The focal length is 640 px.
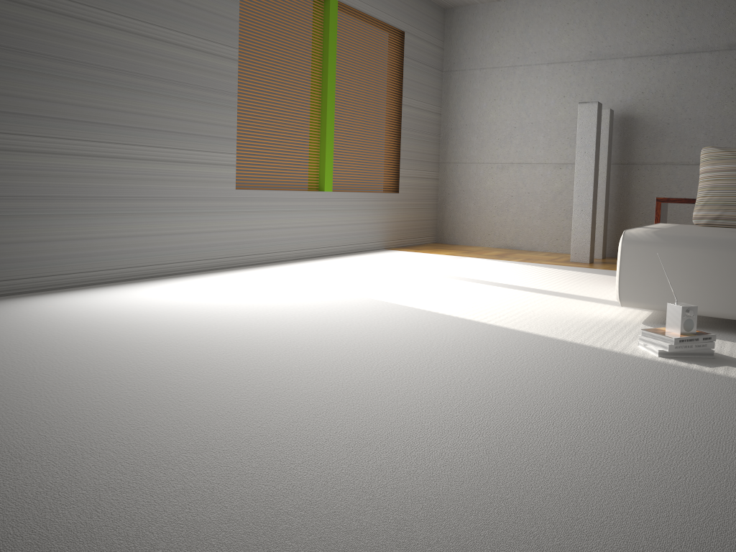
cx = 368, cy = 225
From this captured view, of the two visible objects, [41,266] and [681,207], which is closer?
[41,266]

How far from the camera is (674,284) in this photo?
348 centimetres

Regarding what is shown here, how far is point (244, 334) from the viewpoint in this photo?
302cm

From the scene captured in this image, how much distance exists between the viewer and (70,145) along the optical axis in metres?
4.07

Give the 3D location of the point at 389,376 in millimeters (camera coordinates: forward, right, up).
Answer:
(2421, 84, -576)

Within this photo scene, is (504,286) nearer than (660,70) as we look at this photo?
Yes

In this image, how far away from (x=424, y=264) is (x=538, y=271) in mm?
1066

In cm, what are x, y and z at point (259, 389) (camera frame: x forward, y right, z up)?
(222, -38, -57)

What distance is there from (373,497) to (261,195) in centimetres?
436

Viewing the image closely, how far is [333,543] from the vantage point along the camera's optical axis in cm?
127

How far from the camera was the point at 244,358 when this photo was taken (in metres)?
2.60

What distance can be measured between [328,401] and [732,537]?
1.19 meters

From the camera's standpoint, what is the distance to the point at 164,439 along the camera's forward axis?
1.76m

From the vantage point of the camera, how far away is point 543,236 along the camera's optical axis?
25.8 feet

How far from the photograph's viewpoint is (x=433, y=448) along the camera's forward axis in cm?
175

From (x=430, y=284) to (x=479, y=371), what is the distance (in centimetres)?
227

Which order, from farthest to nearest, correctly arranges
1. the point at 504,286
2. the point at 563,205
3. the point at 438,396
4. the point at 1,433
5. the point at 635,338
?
the point at 563,205 → the point at 504,286 → the point at 635,338 → the point at 438,396 → the point at 1,433

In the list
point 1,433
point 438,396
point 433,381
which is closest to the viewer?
point 1,433

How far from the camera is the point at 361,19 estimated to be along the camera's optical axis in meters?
7.21

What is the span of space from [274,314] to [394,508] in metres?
2.17

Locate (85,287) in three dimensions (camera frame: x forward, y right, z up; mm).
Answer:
(4190, -1865, -409)

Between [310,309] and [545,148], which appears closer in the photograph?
[310,309]

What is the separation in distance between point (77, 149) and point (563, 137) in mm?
5603
